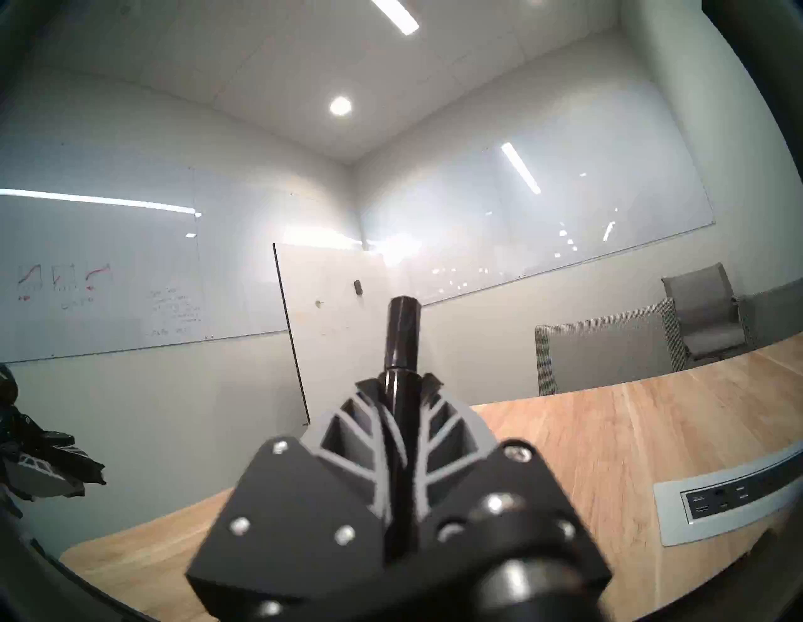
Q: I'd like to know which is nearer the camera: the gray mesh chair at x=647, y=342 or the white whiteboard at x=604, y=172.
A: The gray mesh chair.
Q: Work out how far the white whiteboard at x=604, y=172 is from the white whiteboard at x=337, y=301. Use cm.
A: About 224.2 cm.
